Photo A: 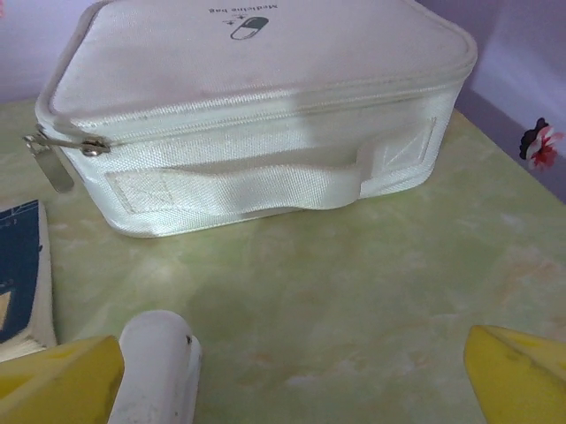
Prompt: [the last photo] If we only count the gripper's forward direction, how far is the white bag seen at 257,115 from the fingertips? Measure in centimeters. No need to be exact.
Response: 11

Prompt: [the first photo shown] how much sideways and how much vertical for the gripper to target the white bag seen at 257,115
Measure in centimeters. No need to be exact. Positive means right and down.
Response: [-2, -4]

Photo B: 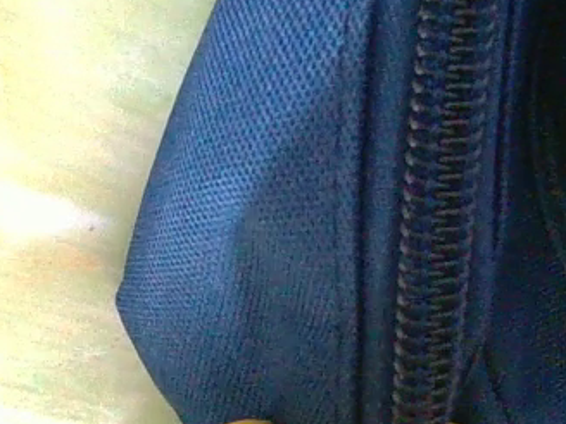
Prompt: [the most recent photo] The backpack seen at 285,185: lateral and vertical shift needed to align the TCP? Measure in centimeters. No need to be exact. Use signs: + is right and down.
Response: [-1, -4]

